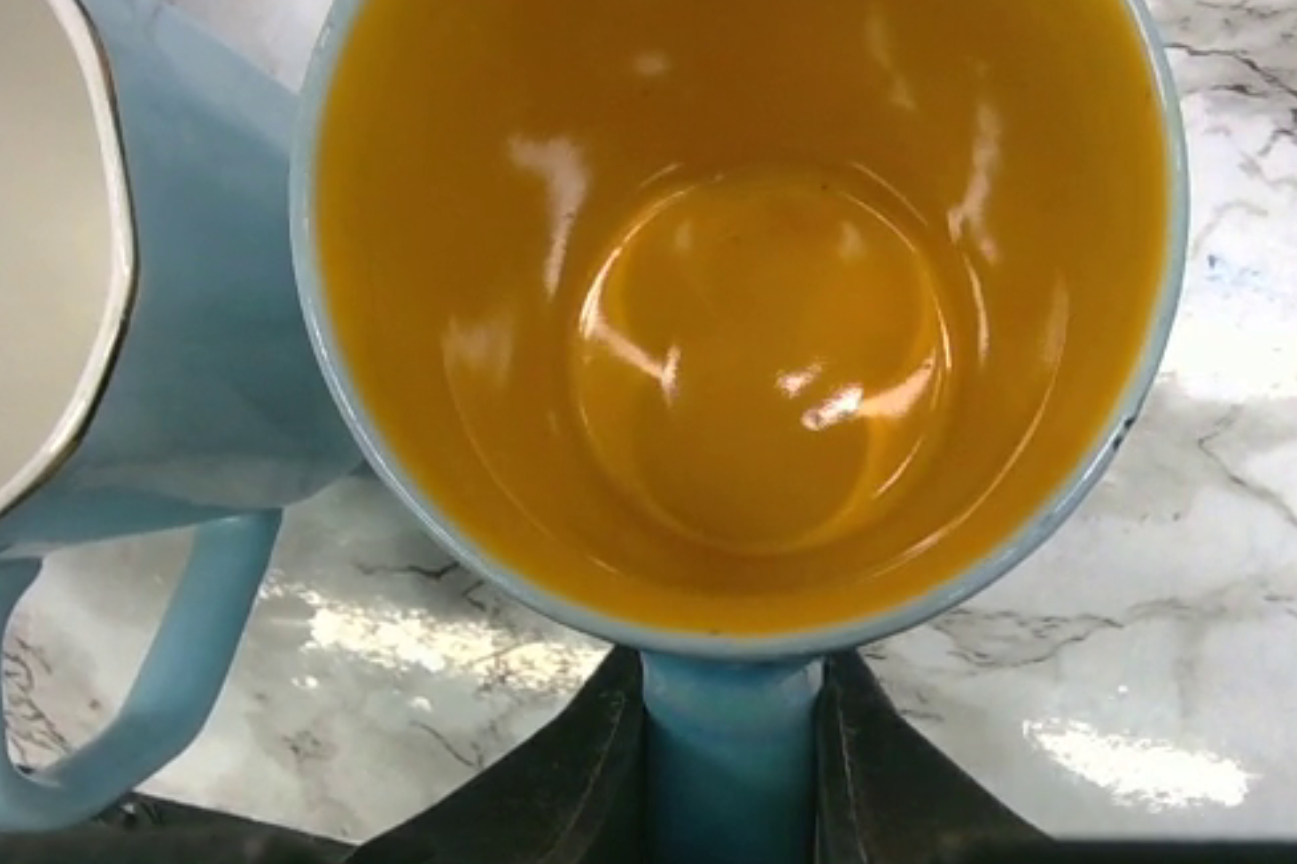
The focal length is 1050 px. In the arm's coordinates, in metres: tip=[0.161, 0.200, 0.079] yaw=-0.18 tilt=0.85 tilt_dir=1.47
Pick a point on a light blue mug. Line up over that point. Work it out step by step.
Light blue mug: at (729, 687)
Spot straight below the gripper: (743, 659)
Gap right in the image ≈ 0.004 m
Gap up in the image ≈ 0.003 m
Image right, in the arm's axes = (cos(yaw), sin(yaw)) = (cos(-0.18), sin(-0.18)) = (0.984, -0.179)
Image up, in the arm's axes = (-sin(yaw), cos(yaw)) = (0.179, 0.984)
Move = gap right · image right + gap up · image up = 0.004 · (0.984, -0.179) + 0.003 · (0.179, 0.984) = (0.004, 0.002) m
New position = tip + move = (0.161, 0.200) + (0.004, 0.002) = (0.165, 0.202) m
Length of the move = √(0.004² + 0.002²) = 0.004 m
Lined up before the move (within 0.02 m)? 0.004 < 0.02, so yes
